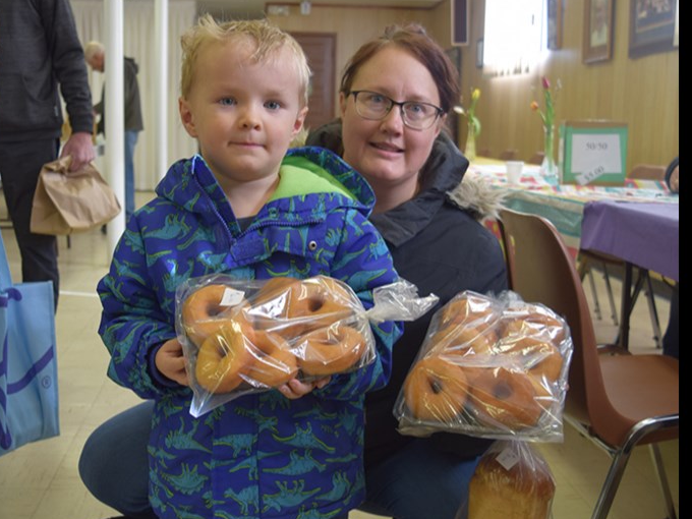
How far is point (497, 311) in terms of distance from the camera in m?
1.20

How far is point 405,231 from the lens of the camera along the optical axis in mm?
1444

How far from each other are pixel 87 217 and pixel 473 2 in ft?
25.8

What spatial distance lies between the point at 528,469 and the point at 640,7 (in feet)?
17.2

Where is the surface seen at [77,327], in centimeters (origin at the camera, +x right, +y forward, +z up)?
(-135, 394, -34)

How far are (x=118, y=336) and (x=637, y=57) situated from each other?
5444 mm

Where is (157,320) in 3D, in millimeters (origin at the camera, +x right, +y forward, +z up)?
(-280, 1164, -90)

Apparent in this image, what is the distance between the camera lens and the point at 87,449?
153 cm

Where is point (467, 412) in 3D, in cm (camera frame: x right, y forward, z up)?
(16, 107, -21)

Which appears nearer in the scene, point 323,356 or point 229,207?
point 323,356

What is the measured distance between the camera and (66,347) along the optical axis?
3.59 m

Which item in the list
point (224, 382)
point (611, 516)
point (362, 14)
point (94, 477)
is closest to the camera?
point (224, 382)

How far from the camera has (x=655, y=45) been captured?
17.9 feet

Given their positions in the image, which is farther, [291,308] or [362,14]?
[362,14]

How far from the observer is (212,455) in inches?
43.6

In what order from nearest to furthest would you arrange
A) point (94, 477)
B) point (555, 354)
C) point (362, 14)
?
point (555, 354) < point (94, 477) < point (362, 14)

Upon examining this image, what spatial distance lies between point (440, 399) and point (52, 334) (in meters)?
1.06

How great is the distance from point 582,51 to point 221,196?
6.17 metres

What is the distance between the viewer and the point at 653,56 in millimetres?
5521

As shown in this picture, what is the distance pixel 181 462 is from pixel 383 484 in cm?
45

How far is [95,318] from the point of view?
4.15 m

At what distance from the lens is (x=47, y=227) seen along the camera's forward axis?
2.65 meters

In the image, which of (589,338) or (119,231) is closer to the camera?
(589,338)
